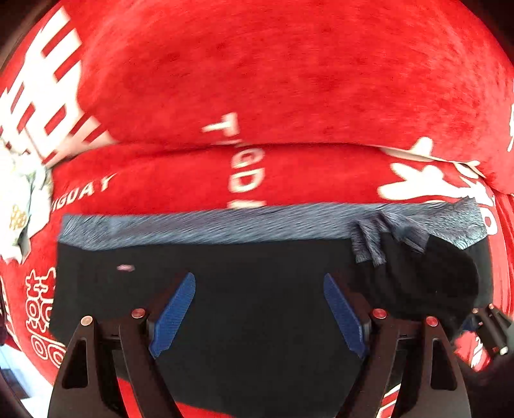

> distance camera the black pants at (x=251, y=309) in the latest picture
5.3 inches
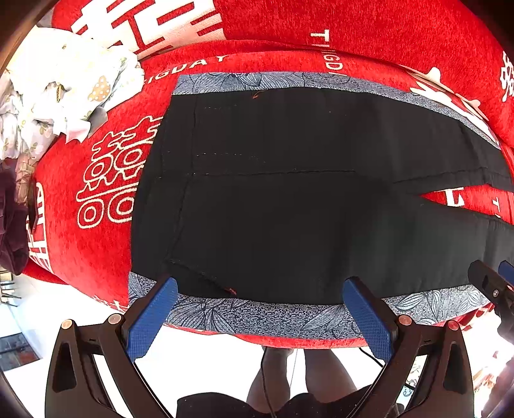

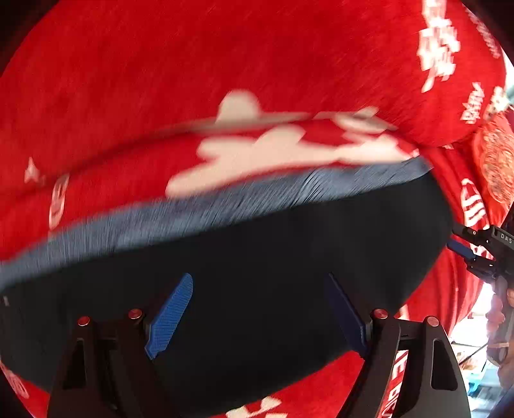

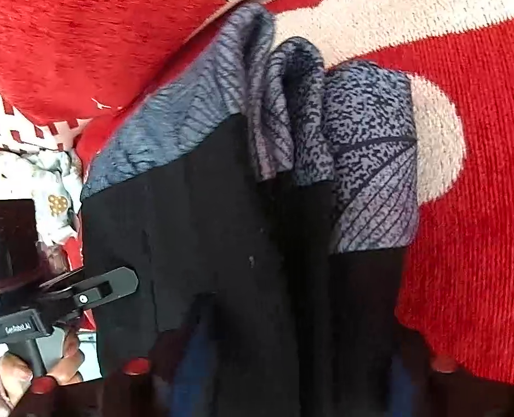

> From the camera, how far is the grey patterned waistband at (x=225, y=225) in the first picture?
6.8 inches
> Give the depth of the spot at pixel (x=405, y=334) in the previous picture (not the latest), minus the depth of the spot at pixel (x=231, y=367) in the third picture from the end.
-23.5 inches
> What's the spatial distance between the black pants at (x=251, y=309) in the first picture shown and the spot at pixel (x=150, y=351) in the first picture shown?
3.5 inches
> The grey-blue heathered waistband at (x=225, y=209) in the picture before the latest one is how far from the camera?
5.7 inches
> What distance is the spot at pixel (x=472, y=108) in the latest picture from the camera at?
3.6 inches
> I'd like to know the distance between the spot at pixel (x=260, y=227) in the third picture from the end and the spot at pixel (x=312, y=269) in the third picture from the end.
2.6 inches
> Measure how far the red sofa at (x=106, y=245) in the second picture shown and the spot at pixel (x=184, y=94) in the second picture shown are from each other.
9.6 inches
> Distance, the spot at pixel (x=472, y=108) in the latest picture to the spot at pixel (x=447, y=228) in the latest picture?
1.7 inches
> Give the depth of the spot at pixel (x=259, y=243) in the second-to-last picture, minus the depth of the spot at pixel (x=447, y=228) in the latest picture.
1.5 inches
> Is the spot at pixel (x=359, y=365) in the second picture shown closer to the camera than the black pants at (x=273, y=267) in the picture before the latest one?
no
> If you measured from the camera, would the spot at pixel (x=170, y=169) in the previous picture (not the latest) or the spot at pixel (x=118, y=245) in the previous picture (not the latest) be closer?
the spot at pixel (x=118, y=245) in the previous picture (not the latest)
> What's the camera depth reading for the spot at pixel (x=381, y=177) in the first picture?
7.2 inches
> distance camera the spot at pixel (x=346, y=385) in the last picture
3.5 inches
